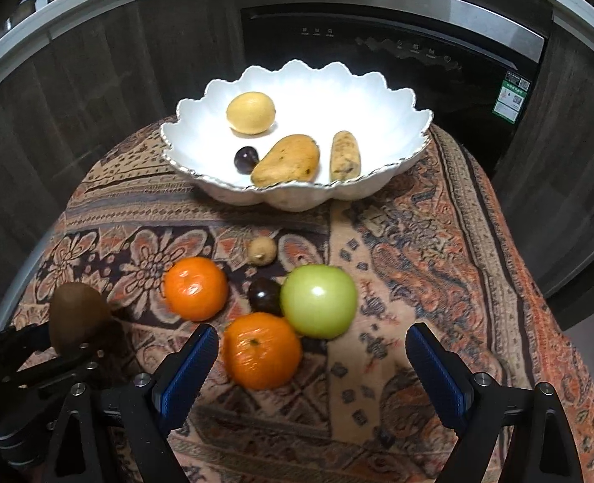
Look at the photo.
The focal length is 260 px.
If you stretched a string from point (251, 353) straight to point (456, 367), how long would it be, in millimeters? Just the number.
=> 101
What is the distance between the camera and point (251, 353), in millimeters? Just the number.
=> 127
Where along the depth axis is point (437, 246), counting from the camera, in millimeters? Just the number.
=> 201
